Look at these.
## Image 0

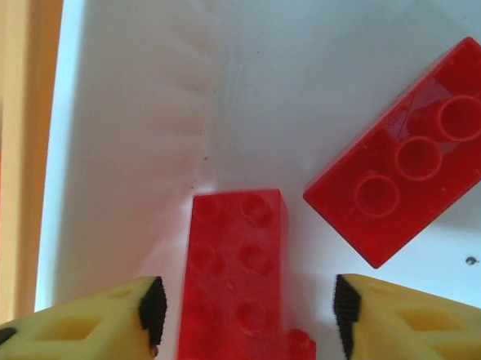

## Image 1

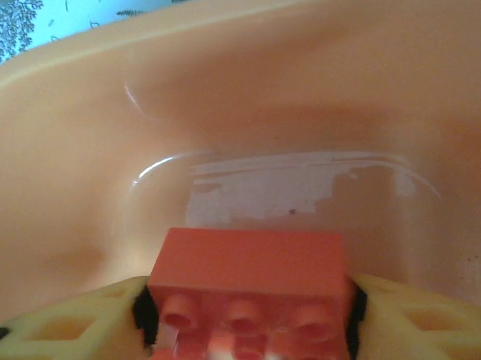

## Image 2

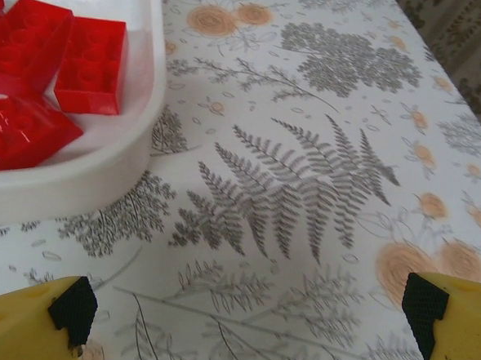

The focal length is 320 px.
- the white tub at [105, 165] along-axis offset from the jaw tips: 1.5 in
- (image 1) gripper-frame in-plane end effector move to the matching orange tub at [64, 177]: 2.3 in left, 1.1 in up
